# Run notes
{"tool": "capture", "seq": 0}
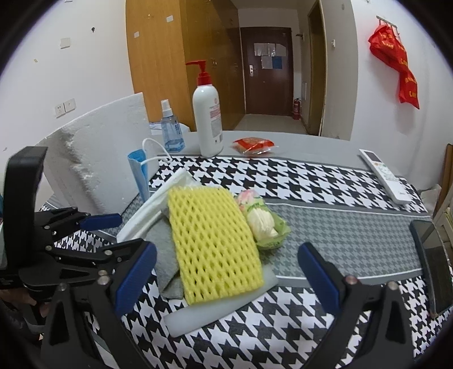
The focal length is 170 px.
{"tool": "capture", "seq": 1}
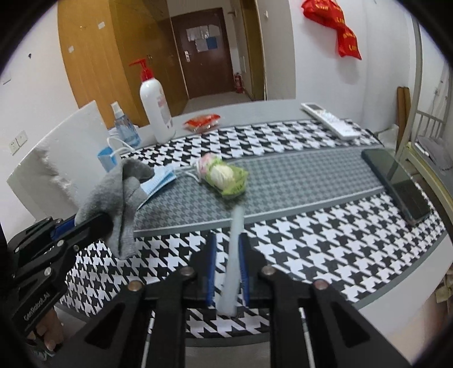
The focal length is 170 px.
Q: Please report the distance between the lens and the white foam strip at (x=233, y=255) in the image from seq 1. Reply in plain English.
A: Approximately 0.155m.
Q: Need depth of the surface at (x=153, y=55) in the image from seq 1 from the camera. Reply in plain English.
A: It's 1.444m away.
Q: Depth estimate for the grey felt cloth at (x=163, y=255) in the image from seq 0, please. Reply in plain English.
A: 0.151m, roughly.
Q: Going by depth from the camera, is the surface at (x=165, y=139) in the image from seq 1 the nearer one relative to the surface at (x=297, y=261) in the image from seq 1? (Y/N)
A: N
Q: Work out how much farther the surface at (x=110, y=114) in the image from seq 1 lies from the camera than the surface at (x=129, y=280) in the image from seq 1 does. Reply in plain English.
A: About 0.996m further away.
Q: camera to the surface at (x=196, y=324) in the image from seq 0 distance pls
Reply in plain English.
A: 0.111m from the camera.
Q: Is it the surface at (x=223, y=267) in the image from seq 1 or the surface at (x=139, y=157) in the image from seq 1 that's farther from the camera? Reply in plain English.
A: The surface at (x=139, y=157) in the image from seq 1 is more distant.
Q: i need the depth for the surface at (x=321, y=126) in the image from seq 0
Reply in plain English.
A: Roughly 1.704m from the viewpoint.
